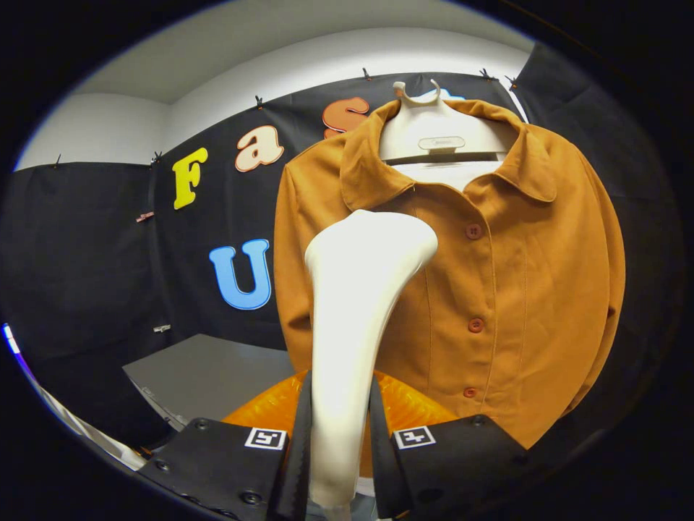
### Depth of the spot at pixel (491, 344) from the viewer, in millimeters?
around 190 mm

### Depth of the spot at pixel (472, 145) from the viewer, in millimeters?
around 199 mm

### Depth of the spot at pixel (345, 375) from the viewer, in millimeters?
around 108 mm

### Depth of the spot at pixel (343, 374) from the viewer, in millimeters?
around 109 mm

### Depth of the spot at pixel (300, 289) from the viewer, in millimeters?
around 271 mm

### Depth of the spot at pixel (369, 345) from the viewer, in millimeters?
around 119 mm

